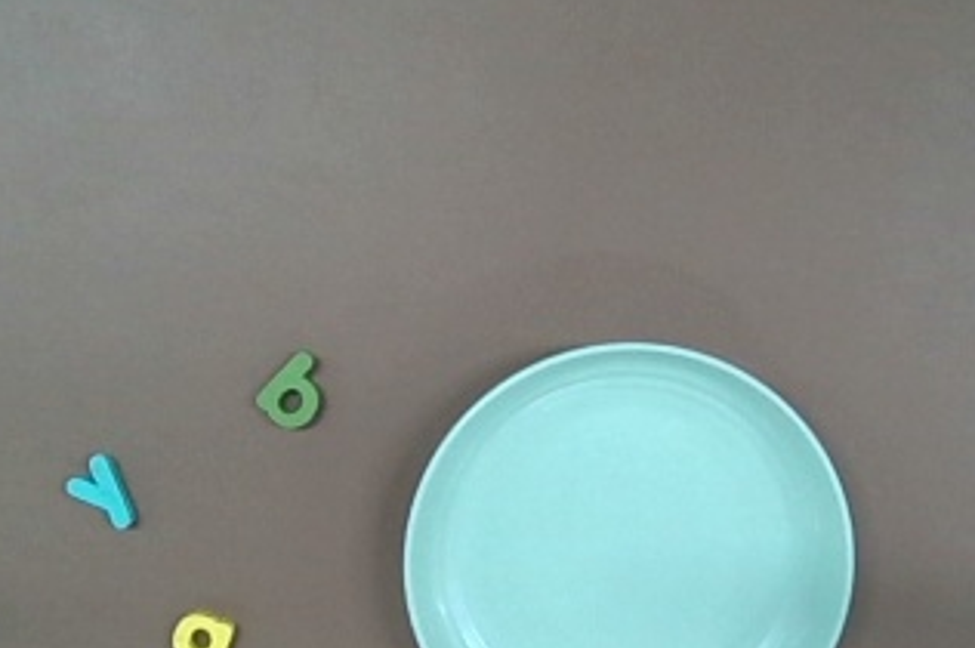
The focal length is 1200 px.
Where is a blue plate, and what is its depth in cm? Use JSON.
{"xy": [634, 541], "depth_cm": 54.7}
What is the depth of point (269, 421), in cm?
54.1
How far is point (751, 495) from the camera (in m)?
0.543
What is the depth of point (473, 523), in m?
0.541
